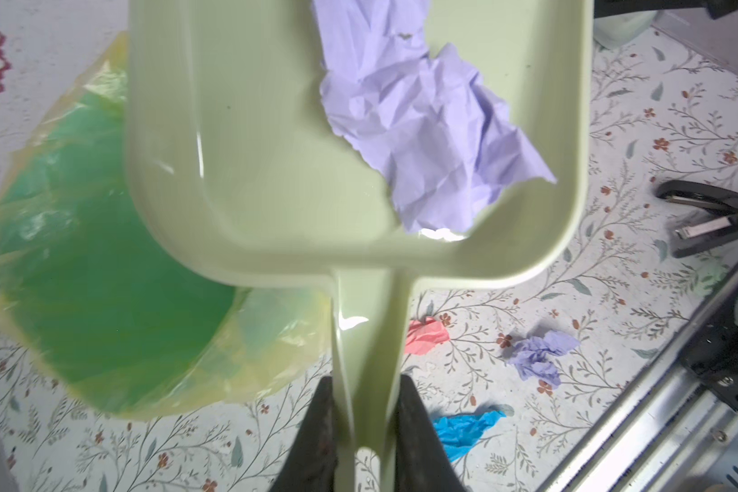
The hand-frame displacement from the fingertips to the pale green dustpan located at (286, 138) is 2.4 cm left, 6.6 cm up and 3.8 cm forward.
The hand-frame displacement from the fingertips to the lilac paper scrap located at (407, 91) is 1.4 cm right, 7.9 cm up and 3.8 cm forward.
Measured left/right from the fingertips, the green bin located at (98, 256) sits 20.3 cm left.
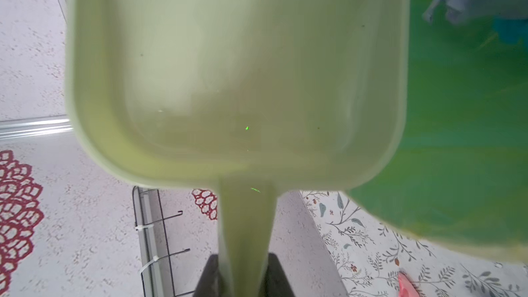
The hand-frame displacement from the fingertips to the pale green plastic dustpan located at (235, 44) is 0.1 cm left, 8.0 cm up and 3.1 cm forward.
